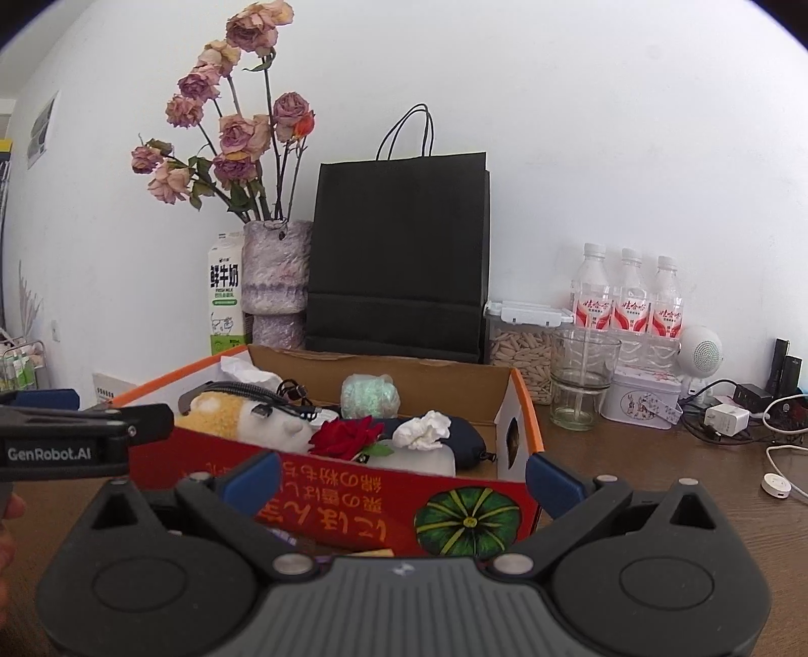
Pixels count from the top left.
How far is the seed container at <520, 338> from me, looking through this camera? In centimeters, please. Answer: It's about 47.0 centimeters away.
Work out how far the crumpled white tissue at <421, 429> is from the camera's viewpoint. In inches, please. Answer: Estimated at 10.2 inches.
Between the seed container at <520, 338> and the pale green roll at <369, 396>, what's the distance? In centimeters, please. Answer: Roughly 22.1 centimeters.
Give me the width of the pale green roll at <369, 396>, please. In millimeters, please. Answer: Approximately 42 millimeters.
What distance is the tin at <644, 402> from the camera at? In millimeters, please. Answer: Looks like 411 millimeters.
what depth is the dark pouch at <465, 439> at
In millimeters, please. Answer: 324 millimeters from the camera.
